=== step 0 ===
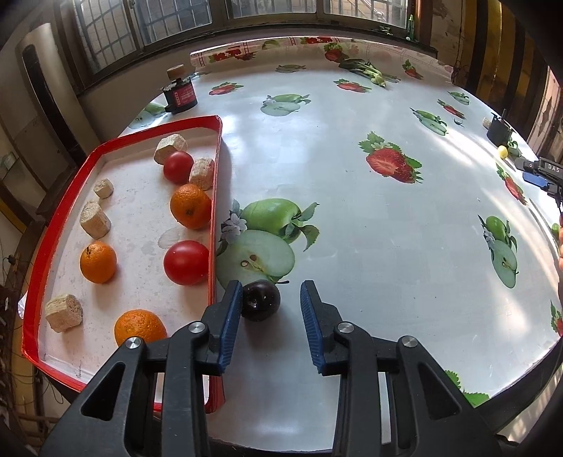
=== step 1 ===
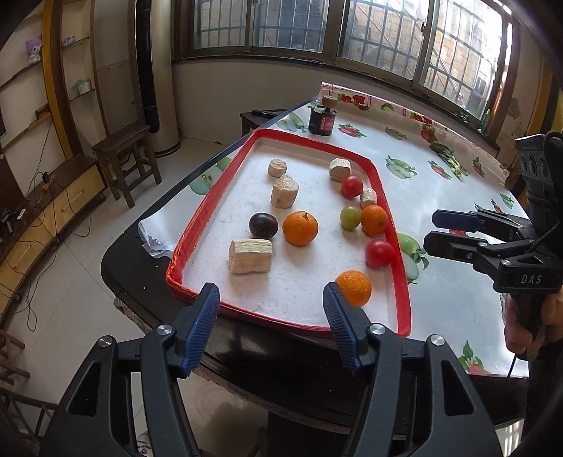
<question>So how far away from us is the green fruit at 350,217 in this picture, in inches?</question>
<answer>9.5</answer>
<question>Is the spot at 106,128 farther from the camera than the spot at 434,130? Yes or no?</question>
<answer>yes</answer>
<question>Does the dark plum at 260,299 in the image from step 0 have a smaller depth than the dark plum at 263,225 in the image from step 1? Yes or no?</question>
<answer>yes</answer>
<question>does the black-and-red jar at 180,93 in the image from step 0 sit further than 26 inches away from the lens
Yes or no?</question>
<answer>no</answer>
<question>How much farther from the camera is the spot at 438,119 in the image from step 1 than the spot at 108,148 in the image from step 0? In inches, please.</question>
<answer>29.3</answer>
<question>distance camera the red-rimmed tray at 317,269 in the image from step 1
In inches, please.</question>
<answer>8.1</answer>
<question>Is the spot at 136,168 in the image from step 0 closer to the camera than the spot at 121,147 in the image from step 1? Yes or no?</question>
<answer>yes</answer>
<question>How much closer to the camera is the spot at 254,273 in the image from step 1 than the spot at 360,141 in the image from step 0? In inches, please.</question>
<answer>1.7</answer>
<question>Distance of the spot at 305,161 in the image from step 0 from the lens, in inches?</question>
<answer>8.6</answer>
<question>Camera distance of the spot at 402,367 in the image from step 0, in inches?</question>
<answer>2.1</answer>
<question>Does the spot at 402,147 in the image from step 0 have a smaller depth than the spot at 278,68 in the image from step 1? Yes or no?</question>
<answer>yes</answer>
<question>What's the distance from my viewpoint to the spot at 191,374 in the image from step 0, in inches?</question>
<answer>2.1</answer>
